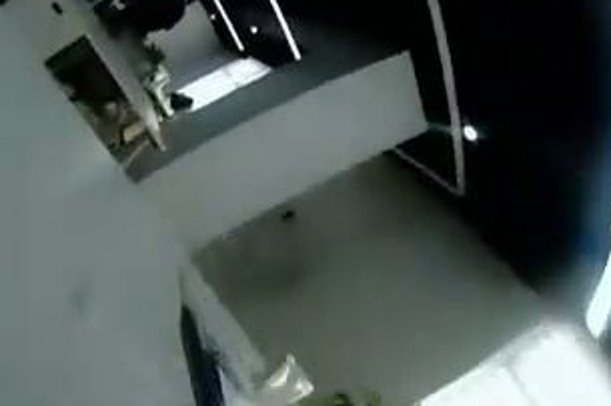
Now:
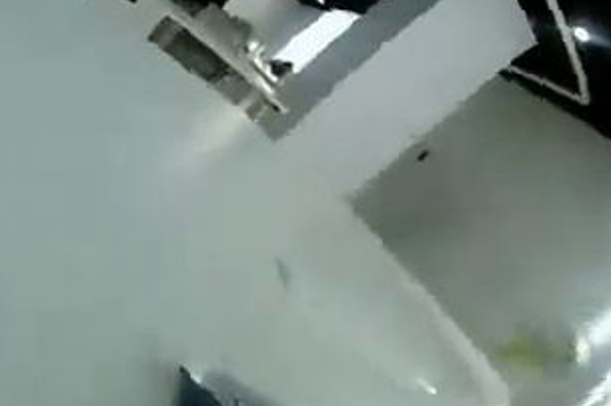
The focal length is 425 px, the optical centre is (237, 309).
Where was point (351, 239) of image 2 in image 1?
[173, 282]
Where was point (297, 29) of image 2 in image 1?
[209, 68]
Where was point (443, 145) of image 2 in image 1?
[309, 208]
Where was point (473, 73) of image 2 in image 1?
[359, 147]
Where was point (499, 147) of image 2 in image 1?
[364, 220]
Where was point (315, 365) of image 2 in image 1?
[87, 370]
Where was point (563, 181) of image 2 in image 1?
[419, 261]
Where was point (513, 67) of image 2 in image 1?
[398, 149]
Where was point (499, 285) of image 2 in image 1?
[335, 346]
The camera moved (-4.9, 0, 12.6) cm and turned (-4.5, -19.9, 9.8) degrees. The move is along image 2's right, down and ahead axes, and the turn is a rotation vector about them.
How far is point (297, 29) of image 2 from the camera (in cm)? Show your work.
Same point in image 1: (209, 68)
Lens distortion: too large to triangulate
Depth ≈ 544.7 cm
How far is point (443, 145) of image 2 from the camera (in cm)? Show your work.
Same point in image 1: (309, 208)
Lens distortion: too large to triangulate
Depth ≈ 289.7 cm
